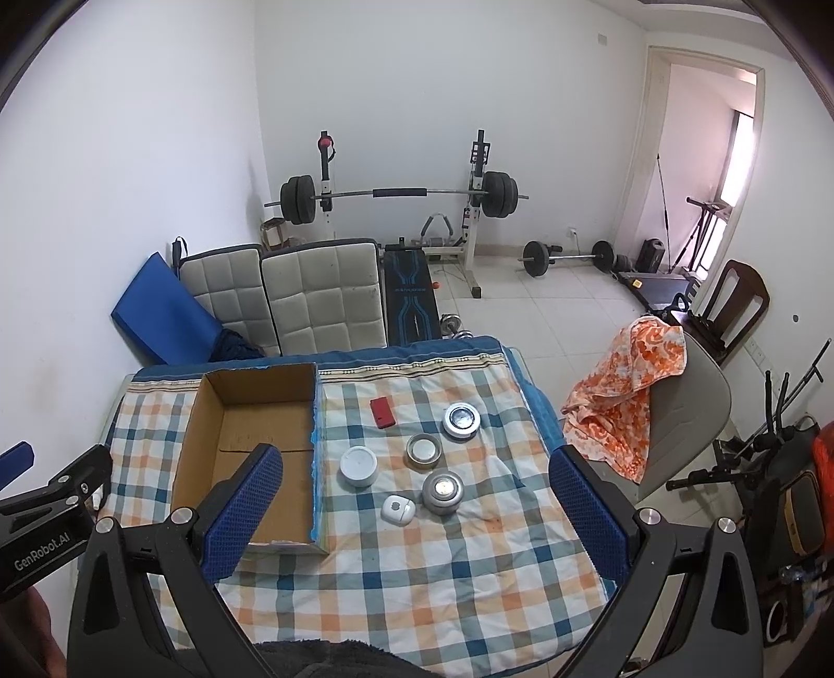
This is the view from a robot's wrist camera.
> Horizontally, relative to the orange cloth at (626, 402), is the dark-lidded round tin at (462, 420) left or right in the picture?
left
> Consider the orange cloth at (626, 402). Is the gold tin at (424, 450) to its right or its left in the image?
left
> Which way across the photo must the silver tin at (442, 492) be dragged so that it reaches the orange cloth at (626, 402)? Answer right or left.
right
